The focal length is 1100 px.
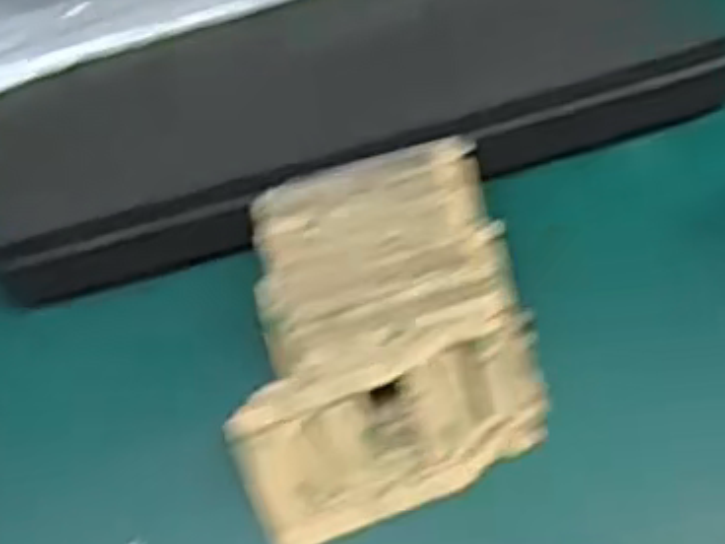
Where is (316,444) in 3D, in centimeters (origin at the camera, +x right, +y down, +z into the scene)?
(-1.2, 4.4, 28.8)

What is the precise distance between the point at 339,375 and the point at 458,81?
0.091 meters

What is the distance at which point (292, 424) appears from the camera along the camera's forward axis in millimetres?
286

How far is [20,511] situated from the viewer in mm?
438

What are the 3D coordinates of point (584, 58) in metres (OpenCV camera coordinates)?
(0.065, -0.063, 0.319)

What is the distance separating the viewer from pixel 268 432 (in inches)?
11.18

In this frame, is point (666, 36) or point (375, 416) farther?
point (666, 36)

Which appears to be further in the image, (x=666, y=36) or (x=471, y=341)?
(x=666, y=36)

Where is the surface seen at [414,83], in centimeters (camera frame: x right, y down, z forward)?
(1.5, -5.4, 31.1)

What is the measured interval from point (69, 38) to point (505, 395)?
164 millimetres

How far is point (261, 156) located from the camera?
31.4 cm

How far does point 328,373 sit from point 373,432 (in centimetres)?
2.1

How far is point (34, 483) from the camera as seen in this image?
0.438 metres

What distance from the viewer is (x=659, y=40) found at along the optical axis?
1.052 feet

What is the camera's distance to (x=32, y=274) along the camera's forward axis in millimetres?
307

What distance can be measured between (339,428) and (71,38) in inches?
5.52

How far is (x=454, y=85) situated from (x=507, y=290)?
0.205 ft

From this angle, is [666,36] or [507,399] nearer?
[507,399]

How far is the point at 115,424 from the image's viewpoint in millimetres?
457

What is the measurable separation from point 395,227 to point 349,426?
53 mm

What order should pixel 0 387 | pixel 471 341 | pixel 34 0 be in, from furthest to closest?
pixel 0 387
pixel 34 0
pixel 471 341

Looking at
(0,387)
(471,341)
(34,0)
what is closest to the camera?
(471,341)

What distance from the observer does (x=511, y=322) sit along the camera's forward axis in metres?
0.288
